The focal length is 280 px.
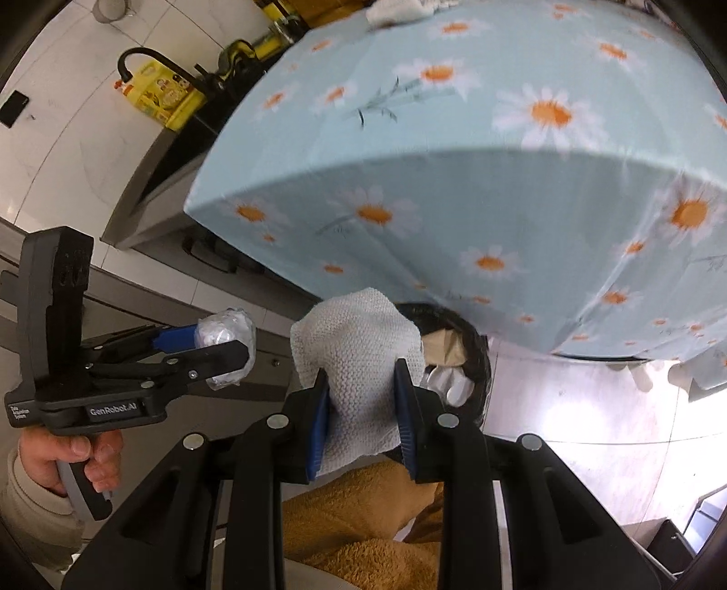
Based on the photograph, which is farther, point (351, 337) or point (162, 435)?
point (162, 435)

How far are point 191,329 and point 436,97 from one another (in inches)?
8.78

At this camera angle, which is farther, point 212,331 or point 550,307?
point 550,307

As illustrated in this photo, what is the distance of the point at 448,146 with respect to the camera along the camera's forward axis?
10.4 centimetres

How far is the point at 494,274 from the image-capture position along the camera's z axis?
0.701 ft

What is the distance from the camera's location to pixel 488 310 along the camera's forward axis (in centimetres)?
31.3

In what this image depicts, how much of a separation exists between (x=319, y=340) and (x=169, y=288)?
2.397 feet

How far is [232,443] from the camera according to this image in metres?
0.07

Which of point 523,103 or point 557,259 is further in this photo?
point 557,259

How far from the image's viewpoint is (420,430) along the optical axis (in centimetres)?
7.3

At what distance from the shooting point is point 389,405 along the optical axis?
0.358ft

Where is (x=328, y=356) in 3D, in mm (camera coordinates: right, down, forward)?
(-13, 23, 114)

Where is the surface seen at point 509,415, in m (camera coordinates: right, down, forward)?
(0.477, 0.366, 0.747)

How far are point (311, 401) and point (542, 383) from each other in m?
0.91

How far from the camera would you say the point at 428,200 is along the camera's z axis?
14.5cm

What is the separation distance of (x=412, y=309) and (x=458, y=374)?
0.13 meters

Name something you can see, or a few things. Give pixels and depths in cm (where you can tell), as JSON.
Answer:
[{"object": "plastic wad", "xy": [227, 328], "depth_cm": 16.3}, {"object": "crumpled white paper towel", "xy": [359, 359], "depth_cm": 11.3}, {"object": "yellow bottle", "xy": [159, 95]}, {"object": "bin", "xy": [455, 182], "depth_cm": 12.3}]

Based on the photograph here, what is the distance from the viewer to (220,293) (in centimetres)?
79.6
